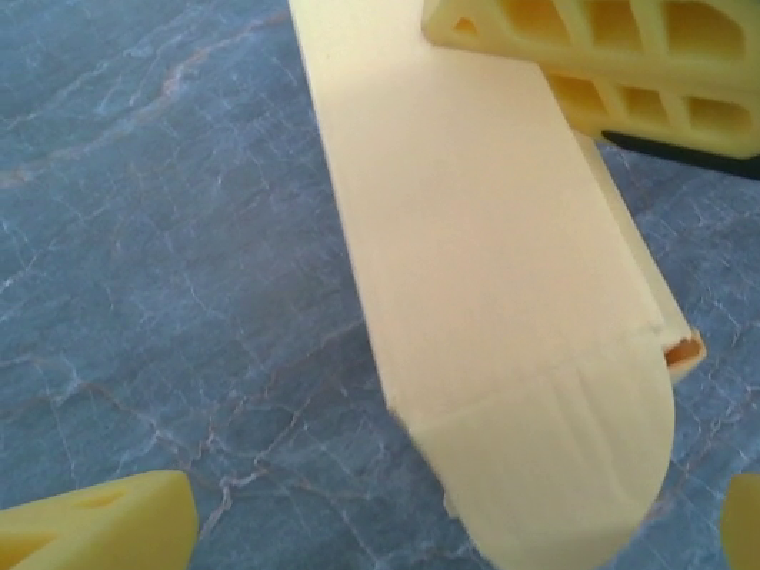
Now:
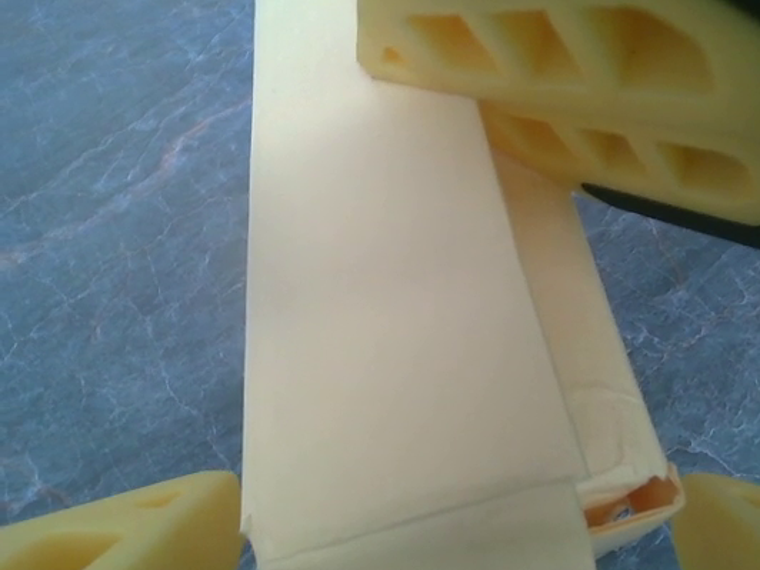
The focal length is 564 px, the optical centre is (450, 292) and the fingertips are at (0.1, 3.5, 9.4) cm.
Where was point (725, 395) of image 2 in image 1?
[683, 298]
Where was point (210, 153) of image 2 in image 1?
[212, 82]
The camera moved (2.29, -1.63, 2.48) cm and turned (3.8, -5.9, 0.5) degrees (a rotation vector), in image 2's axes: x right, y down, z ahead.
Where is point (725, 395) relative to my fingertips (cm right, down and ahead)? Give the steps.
Same point in image 1: (683, 298)
Lens distortion: small
Without the rotation = (683, 298) rotated by (-3.8, 5.9, -0.5) degrees = (755, 334)
Disparity in y = 334 - 395 = -61 px
Pixels from centre = 334 - 292 = 42 px
Depth = (focal length * move down - pixels from centre * move ahead) / disparity = (564 * (-1.63) - 42 * 2.48) / (-61) = (-919.32 - 104.16) / (-61) = -1023.48 / (-61) = 16.8 cm
Right of the camera = (x - centre x) * depth / focal length = (725 - 450) * 16.8 / 564 = 8.2 cm
Down from the camera = (y - centre y) * depth / focal length = (395 - 292) * 16.8 / 564 = 3.1 cm
Offset = (right, down, depth) - fingertips = (8.2, 3.1, 16.8) - (0.1, 3.5, 9.4) = (8.1, -0.4, 7.4) cm
Would closing now pinch that exact spot? no
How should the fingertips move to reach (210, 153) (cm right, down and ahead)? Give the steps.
Same point in image 1: (212, 82)
Lens distortion: small
Without the rotation = (212, 82) rotated by (-3.8, 5.9, -0.5) degrees = (281, 132)
Disparity in x = 281 - 210 = 71 px
Pixels from centre = 281 - 450 = -169 px
Depth = (focal length * move right - pixels from centre * move ahead) / disparity = (564 * 2.29 - (-169) * 2.48) / 71 = (1291.56 - (-419.12)) / 71 = 1710.68 / 71 = 24.1 cm
Right of the camera = (x - centre x) * depth / focal length = (210 - 450) * 24.1 / 564 = -10.3 cm
Down from the camera = (y - centre y) * depth / focal length = (153 - 292) * 24.1 / 564 = -5.9 cm
Offset = (right, down, depth) - fingertips = (-10.3, -5.9, 24.1) - (0.1, 3.5, 9.4) = (-10.4, -9.4, 14.7) cm
Would closing now pinch that exact spot? no
